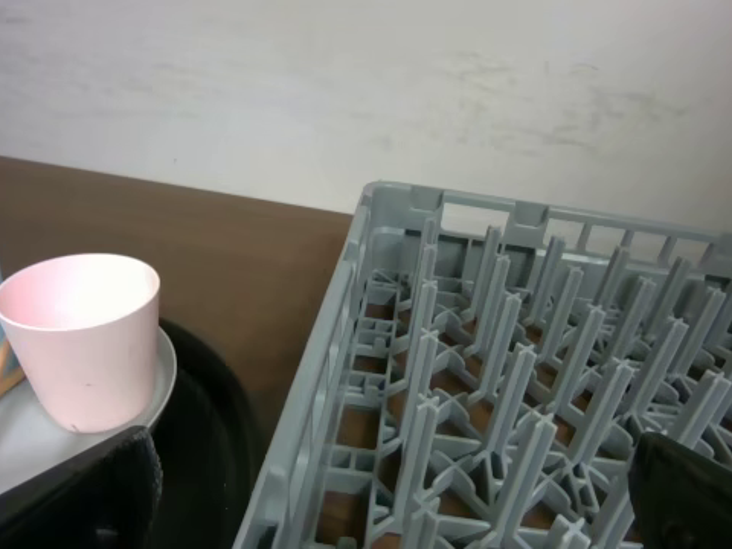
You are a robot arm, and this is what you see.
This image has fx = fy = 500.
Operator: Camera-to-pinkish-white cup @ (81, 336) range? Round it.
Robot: 25 cm
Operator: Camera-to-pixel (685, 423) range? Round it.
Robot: 27 cm
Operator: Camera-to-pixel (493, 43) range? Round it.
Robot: 52 cm
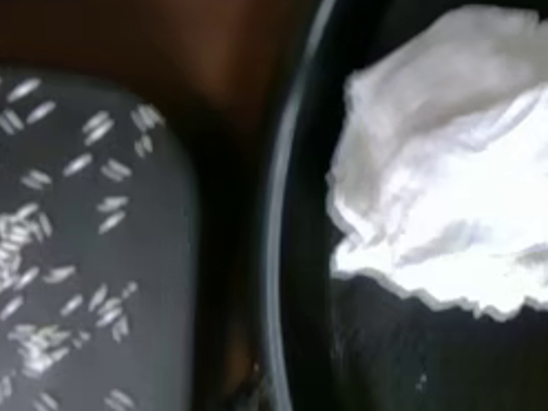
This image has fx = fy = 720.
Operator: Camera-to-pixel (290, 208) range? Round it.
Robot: 18 cm
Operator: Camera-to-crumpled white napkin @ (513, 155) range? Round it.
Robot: 13 cm
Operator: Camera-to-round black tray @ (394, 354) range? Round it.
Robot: 20 cm
